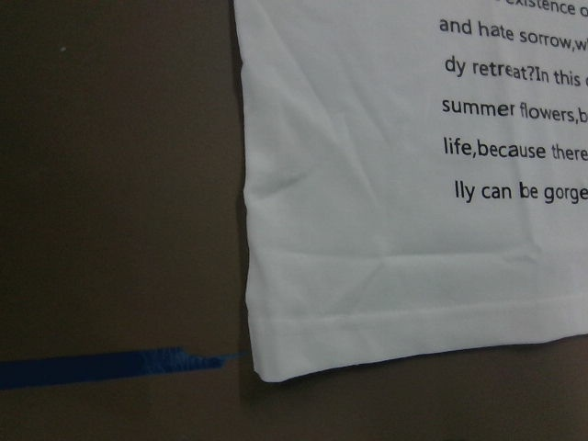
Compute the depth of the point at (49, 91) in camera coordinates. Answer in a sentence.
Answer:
The range from the camera to the point at (49, 91) is 170 mm.
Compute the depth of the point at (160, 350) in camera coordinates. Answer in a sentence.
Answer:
The range from the camera to the point at (160, 350) is 171 mm.
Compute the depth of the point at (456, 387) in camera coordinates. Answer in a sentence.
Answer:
The range from the camera to the point at (456, 387) is 204 mm.
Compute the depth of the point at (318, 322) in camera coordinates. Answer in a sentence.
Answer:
The range from the camera to the point at (318, 322) is 186 mm.
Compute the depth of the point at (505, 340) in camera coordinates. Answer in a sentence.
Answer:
The range from the camera to the point at (505, 340) is 213 mm.
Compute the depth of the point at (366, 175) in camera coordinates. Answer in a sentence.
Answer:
The range from the camera to the point at (366, 175) is 203 mm.
